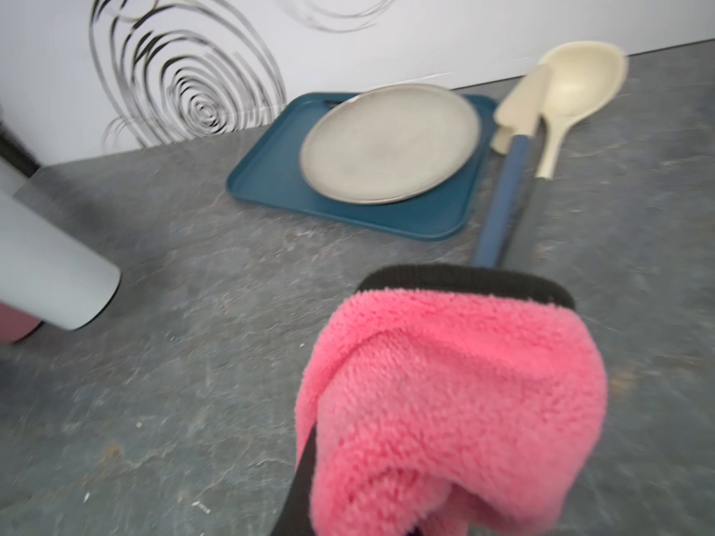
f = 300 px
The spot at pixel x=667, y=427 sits 7.2 inches from the camera.
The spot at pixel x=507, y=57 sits 16.5 inches from the camera.
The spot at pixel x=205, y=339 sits 11.0 inches from the camera.
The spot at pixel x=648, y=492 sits 6.7 inches from the camera.
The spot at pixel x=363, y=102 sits 15.9 inches from the camera.
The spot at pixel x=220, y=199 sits 15.5 inches from the camera.
